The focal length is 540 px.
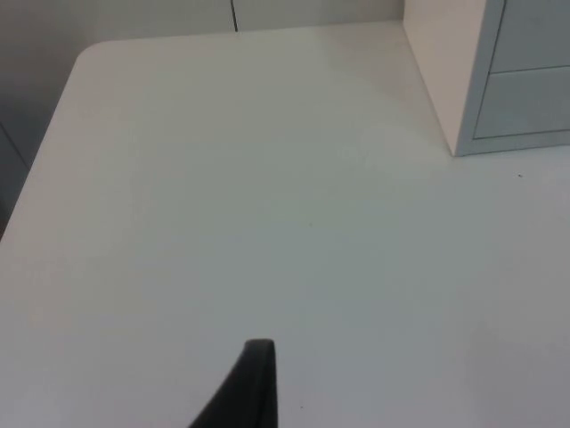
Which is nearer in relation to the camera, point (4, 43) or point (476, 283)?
point (476, 283)

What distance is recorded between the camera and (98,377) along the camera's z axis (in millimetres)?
417

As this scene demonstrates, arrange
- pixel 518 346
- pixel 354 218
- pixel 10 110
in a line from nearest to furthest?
pixel 518 346 → pixel 354 218 → pixel 10 110

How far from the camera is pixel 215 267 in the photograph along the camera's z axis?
48.0cm

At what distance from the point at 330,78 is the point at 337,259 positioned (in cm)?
27.5

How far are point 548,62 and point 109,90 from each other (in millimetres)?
482

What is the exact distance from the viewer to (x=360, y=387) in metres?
0.400

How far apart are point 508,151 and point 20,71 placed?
64.7cm

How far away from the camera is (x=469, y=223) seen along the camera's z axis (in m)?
0.496

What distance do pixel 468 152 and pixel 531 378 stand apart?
237 millimetres

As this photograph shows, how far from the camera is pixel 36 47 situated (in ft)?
2.439

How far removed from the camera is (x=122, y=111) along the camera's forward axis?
640 mm

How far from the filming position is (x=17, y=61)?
2.484 feet

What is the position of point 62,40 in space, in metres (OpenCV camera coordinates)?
(-0.302, -0.245, 0.738)

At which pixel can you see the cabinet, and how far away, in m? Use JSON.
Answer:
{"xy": [499, 80], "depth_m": 0.487}

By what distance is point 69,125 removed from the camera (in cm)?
62.7

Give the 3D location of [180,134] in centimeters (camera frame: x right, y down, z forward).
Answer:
(-12.0, -9.9, 60.5)

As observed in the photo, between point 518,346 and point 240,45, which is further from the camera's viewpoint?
point 240,45
